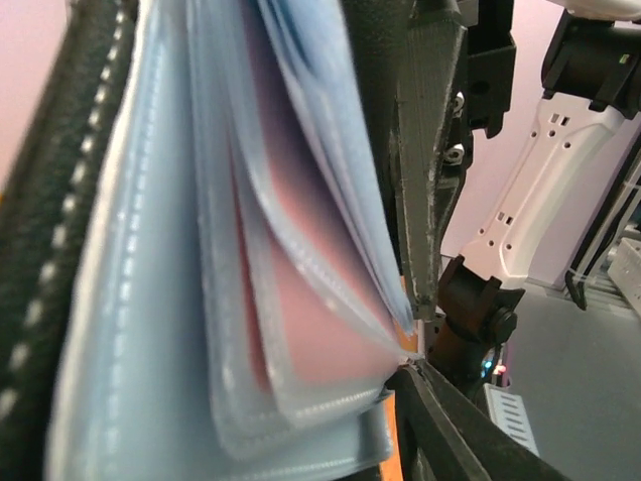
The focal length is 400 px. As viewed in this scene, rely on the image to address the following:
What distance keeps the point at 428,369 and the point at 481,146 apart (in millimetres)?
681

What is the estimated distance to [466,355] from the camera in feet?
1.520

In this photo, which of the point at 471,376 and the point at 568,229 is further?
the point at 568,229

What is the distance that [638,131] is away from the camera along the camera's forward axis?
62.0 cm

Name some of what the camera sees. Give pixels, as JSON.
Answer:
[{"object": "card holder", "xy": [149, 302]}, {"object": "reddish credit card", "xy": [310, 302]}]

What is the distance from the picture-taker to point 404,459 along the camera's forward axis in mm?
85

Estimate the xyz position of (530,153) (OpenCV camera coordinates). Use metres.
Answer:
(0.209, -0.086, 0.391)

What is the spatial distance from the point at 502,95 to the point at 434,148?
0.220 feet

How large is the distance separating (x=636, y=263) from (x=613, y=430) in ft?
1.399

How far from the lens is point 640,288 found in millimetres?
721

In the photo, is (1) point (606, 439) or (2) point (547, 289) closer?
(1) point (606, 439)

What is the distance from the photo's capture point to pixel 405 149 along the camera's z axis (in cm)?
10.0

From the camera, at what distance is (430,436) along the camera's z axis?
6.8cm

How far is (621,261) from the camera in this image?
31.62 inches

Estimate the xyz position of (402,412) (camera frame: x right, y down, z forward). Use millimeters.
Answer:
(18, 38, 88)

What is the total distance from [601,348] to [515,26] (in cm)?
51.2

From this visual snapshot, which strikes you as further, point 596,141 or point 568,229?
point 568,229

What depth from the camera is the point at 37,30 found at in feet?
2.159
